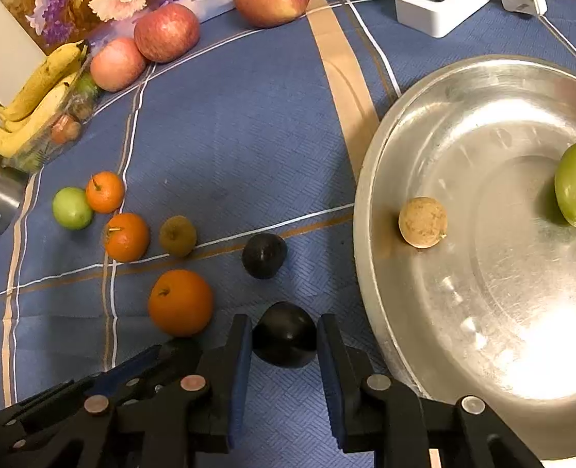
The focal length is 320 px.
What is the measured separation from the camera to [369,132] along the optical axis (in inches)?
7.58

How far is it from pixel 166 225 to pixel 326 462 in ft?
0.567

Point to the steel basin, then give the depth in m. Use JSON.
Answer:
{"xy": [391, 136], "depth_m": 0.155}

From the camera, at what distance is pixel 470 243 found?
0.497 ft

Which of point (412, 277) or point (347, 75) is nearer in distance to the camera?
point (412, 277)

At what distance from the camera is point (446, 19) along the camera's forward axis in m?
0.195

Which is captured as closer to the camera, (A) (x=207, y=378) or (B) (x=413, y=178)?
(A) (x=207, y=378)

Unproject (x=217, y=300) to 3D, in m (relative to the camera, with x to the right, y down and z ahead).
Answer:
(-0.043, 0.040, 0.187)

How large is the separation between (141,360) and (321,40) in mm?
280

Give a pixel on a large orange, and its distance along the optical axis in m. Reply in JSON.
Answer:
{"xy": [180, 302], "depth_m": 0.163}

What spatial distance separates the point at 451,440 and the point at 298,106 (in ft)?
0.712

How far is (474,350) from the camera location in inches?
5.18

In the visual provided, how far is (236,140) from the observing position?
0.226m

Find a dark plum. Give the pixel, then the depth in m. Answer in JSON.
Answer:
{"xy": [285, 334], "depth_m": 0.119}

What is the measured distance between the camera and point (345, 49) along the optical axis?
22.3 centimetres

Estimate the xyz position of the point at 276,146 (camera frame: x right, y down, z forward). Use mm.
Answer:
(-8, -60, 212)

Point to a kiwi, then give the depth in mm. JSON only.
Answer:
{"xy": [178, 236], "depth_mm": 194}

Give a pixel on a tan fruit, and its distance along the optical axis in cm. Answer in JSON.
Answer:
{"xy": [423, 222], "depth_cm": 14.2}

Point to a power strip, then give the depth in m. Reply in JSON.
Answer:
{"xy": [435, 14], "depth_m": 0.191}

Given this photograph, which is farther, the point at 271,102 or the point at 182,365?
the point at 271,102

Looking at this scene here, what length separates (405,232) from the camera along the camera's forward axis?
148mm

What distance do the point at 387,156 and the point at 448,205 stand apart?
0.046 m

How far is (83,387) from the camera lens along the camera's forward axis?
5.41 inches
